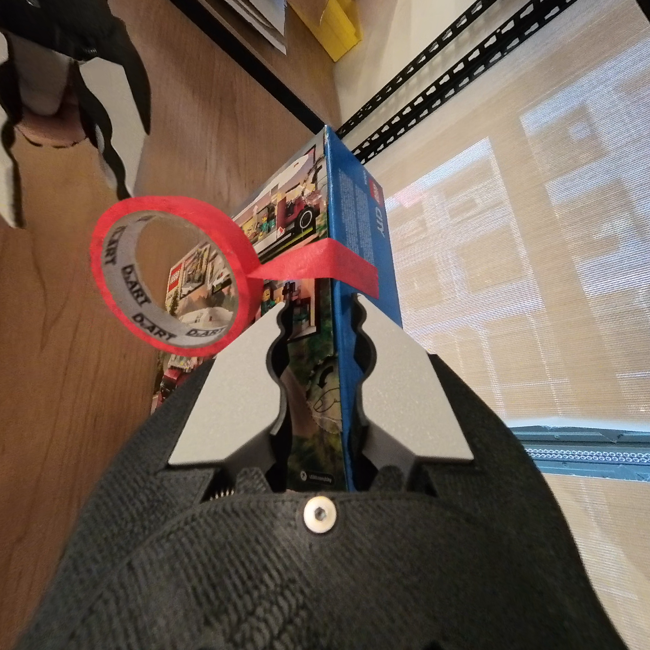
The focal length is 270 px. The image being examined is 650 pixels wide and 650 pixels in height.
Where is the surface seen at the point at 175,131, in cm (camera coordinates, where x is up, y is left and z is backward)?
(28.3, 21.8, -39.8)

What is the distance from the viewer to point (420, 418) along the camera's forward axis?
0.073 m

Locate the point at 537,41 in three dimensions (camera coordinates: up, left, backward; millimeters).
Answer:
(522, -393, -503)

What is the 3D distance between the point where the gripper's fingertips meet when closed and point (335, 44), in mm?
1119

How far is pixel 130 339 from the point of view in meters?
0.294

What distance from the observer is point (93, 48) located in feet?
0.528

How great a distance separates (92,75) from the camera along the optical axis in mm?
159

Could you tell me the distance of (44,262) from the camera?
10.17 inches

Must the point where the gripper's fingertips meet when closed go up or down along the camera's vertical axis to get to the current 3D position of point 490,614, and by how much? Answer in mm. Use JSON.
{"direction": "down", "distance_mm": 55}

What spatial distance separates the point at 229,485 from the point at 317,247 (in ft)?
0.397

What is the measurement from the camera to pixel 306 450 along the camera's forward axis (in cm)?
13.5

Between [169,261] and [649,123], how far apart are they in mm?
691

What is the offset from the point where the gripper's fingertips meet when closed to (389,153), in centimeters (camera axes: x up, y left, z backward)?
(43.0, -16.7, -55.1)

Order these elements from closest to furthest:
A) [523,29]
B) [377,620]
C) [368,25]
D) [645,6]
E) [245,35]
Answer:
[377,620], [645,6], [523,29], [245,35], [368,25]

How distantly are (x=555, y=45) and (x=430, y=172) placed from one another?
0.264m

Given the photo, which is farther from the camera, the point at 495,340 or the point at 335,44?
the point at 335,44

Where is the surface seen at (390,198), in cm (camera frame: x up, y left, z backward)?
(31.6, -16.4, -68.0)

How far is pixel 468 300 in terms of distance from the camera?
51.9 cm

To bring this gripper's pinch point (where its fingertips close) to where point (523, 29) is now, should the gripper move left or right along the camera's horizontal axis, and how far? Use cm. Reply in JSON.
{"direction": "right", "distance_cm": 37.8}

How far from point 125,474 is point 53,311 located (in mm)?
288

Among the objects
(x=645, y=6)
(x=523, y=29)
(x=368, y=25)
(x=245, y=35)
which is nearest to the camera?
(x=645, y=6)

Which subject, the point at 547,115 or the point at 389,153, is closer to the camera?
the point at 547,115

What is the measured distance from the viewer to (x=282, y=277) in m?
0.152

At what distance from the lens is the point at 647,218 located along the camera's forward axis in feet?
1.232

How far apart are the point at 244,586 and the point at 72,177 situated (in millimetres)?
409

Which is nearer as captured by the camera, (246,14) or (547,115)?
(547,115)

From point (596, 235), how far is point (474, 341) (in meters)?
0.230
